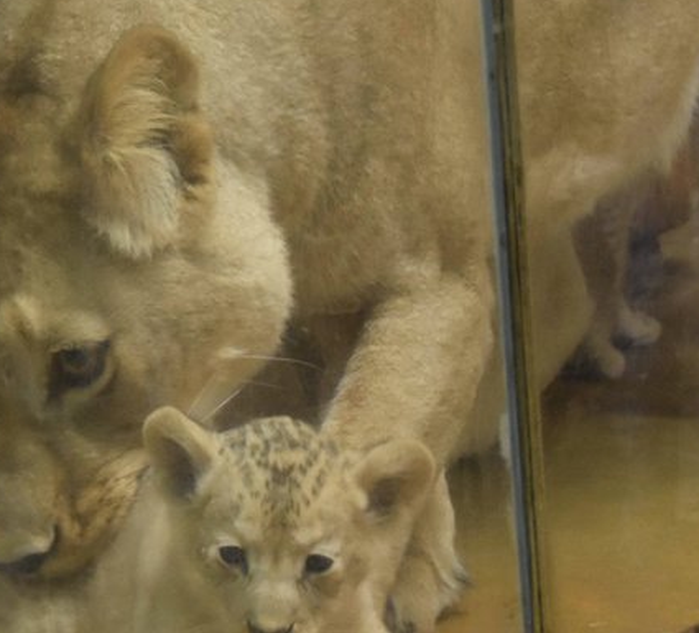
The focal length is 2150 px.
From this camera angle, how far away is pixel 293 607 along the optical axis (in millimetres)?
2335

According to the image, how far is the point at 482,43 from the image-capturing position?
2.35m

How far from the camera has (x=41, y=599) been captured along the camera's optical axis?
2424 millimetres

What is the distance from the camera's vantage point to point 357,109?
7.89ft

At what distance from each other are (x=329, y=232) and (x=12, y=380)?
1.28 ft

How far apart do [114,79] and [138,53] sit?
4cm

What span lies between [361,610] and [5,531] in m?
0.41

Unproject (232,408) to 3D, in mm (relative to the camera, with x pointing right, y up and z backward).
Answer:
(-128, -101, -2362)

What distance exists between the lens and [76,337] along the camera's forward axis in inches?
91.9

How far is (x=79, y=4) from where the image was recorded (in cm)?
240

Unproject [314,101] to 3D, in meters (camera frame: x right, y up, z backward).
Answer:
(-0.04, 0.24, -2.40)

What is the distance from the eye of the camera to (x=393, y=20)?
2.37 meters

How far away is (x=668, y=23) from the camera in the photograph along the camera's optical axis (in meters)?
2.50

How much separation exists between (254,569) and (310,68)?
56 cm

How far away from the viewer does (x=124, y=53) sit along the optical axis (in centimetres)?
234

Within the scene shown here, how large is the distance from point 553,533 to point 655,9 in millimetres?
616

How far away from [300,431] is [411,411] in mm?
132

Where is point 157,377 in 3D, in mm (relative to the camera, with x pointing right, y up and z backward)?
(-211, -67, -2353)
